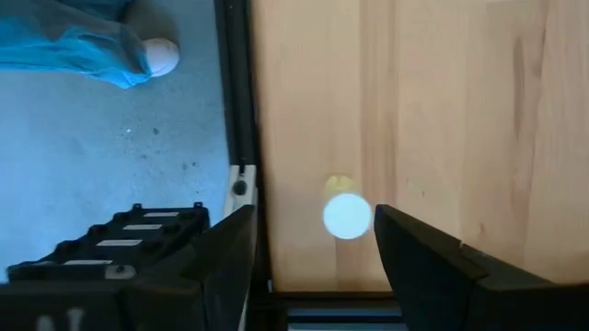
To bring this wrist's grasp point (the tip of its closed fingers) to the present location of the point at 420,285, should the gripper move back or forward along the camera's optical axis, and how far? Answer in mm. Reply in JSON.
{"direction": "back", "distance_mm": 29}

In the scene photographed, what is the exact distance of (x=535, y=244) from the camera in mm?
217

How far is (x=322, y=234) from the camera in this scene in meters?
0.234

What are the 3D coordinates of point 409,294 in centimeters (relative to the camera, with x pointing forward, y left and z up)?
(8.7, -3.4, -4.0)

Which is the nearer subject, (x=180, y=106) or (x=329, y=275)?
(x=329, y=275)

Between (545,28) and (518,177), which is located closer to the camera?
(545,28)

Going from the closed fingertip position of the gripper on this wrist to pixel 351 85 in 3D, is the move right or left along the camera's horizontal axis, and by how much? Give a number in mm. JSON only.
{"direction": "right", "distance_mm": 29}

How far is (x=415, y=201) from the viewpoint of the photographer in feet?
0.724

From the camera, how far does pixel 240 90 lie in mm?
215

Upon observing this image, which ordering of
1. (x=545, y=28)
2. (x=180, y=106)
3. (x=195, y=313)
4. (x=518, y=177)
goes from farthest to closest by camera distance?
(x=180, y=106)
(x=518, y=177)
(x=545, y=28)
(x=195, y=313)

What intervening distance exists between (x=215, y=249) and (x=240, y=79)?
0.547 ft

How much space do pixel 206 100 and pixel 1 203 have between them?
840mm

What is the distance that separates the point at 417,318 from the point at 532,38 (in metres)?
0.202

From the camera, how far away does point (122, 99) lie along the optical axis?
88.9 cm

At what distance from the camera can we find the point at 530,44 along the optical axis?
7.52 inches

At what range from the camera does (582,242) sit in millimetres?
214

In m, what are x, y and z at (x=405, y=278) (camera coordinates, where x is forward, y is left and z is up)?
(0.087, -0.032, -0.034)

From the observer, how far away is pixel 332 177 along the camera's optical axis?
224 mm

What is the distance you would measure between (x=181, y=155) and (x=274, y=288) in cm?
74.0

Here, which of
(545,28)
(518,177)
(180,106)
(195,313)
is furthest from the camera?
(180,106)

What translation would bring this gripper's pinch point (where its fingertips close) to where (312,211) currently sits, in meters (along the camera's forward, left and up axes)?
(0.122, -0.003, -0.021)

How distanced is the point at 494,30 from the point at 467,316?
19.8cm

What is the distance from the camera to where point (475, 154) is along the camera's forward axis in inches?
8.23

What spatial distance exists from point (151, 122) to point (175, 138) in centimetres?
8.8

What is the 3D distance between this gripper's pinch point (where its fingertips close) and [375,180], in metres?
0.122

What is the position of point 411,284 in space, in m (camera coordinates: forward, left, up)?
(0.084, -0.033, -0.035)
